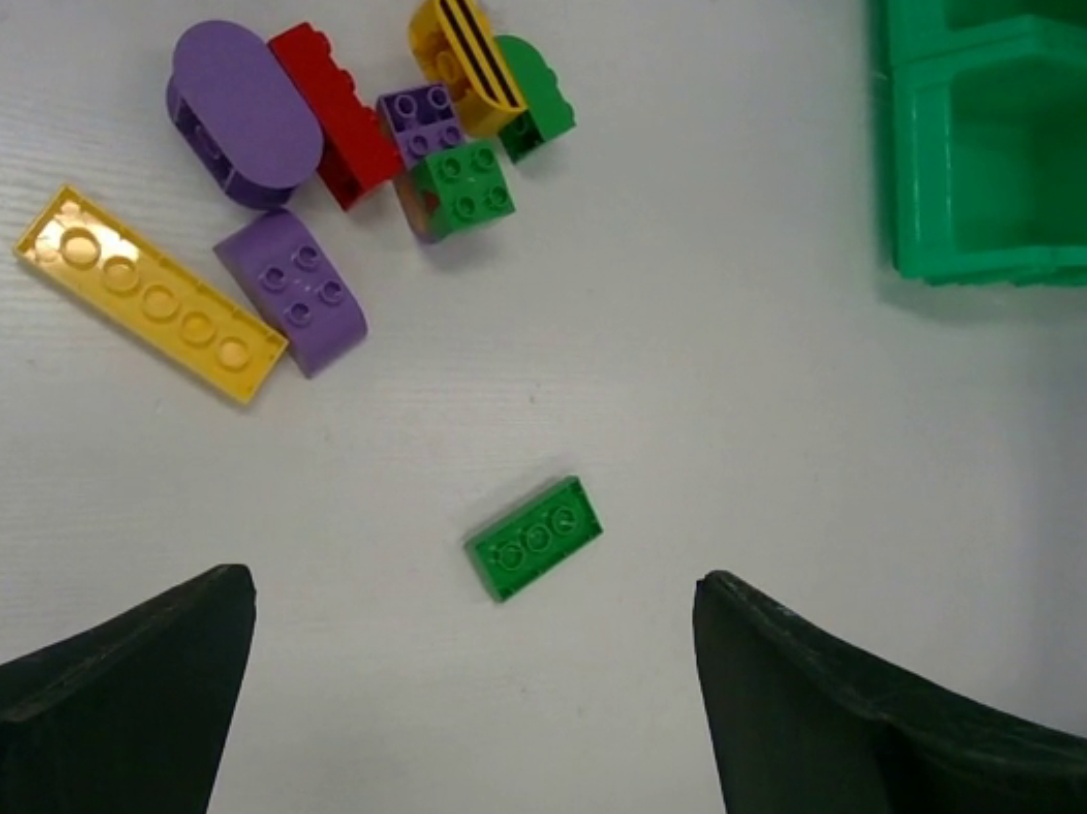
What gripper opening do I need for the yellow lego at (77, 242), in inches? 1.2 in
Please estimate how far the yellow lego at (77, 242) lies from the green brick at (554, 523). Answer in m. 0.226 m
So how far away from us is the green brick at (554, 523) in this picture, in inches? 15.0 in
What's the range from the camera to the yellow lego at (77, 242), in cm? 28.9 cm
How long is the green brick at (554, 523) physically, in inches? 2.5 in
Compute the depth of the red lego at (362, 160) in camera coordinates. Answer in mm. 311 mm
